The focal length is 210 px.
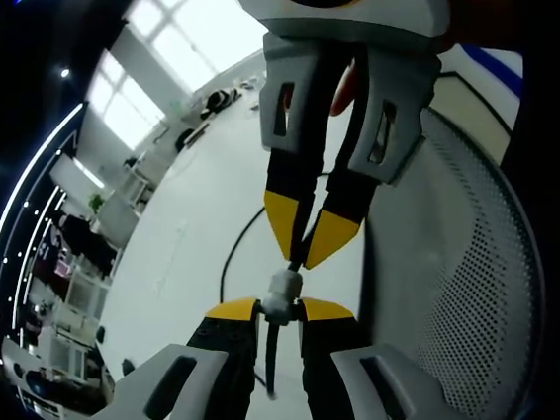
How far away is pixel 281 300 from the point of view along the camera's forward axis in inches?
4.08

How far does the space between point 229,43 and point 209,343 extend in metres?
2.504

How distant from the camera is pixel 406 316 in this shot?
22.3cm

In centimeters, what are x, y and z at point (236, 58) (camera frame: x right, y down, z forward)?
(-47.4, -167.2, 183.7)

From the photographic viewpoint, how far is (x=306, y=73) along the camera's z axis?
79 millimetres

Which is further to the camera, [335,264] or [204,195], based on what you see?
[204,195]

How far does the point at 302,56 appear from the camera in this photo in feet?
0.250

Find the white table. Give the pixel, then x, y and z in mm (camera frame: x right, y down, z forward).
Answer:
[196,234], at (-254, 76, 597)

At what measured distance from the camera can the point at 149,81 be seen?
2030 mm

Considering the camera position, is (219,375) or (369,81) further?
(369,81)

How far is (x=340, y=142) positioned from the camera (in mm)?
501

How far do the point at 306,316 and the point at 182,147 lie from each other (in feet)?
5.163

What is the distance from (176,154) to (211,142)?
1.858 feet

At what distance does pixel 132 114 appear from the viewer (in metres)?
2.513

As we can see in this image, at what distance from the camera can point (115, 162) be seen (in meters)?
3.438

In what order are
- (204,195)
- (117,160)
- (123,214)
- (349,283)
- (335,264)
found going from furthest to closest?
1. (117,160)
2. (123,214)
3. (204,195)
4. (335,264)
5. (349,283)

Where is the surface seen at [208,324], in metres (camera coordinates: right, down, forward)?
(-0.030, 0.049, 0.075)

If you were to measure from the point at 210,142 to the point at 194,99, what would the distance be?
1768 millimetres

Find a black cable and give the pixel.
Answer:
[230, 256]

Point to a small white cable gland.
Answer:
(281, 294)
